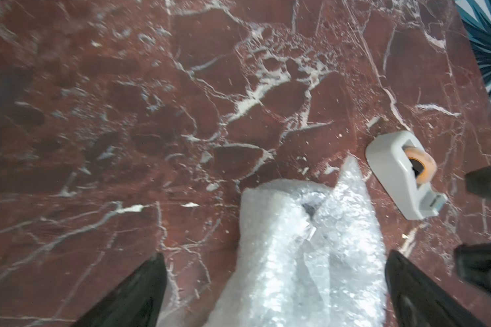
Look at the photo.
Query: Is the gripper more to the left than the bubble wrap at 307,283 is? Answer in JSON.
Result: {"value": true}
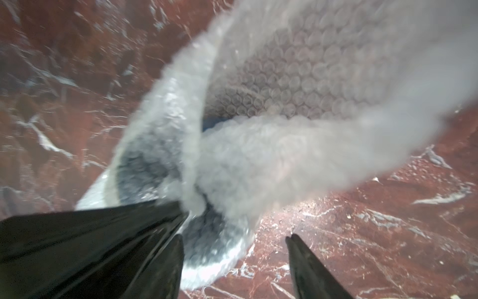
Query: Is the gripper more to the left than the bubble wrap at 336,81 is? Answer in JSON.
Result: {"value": true}
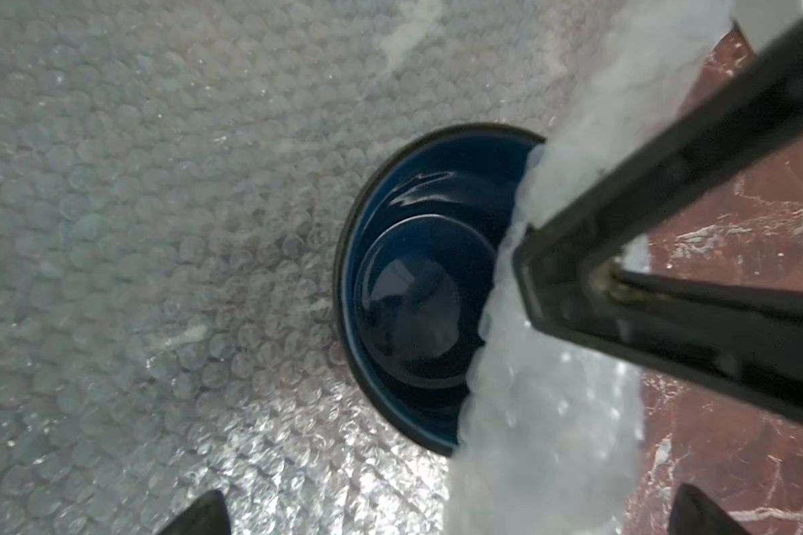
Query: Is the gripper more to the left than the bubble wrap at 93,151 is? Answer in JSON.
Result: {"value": false}
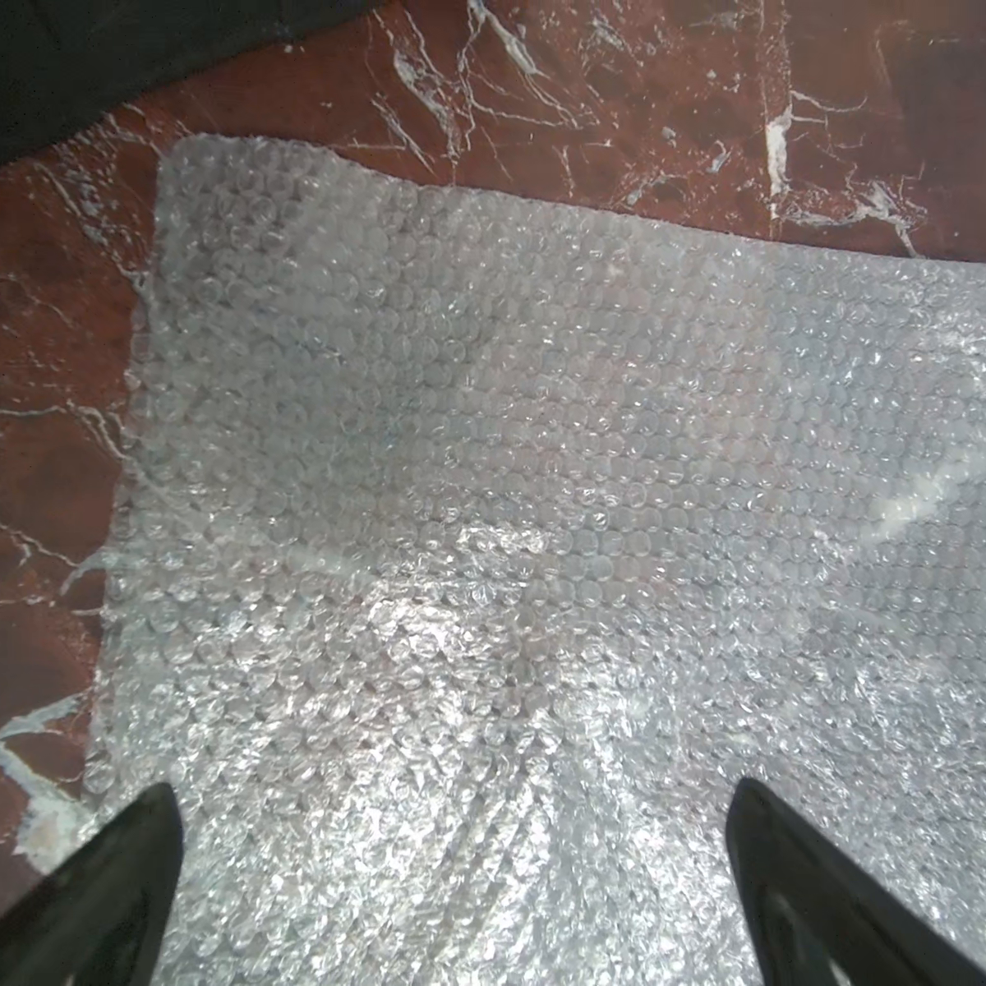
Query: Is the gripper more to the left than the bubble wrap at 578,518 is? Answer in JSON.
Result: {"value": true}
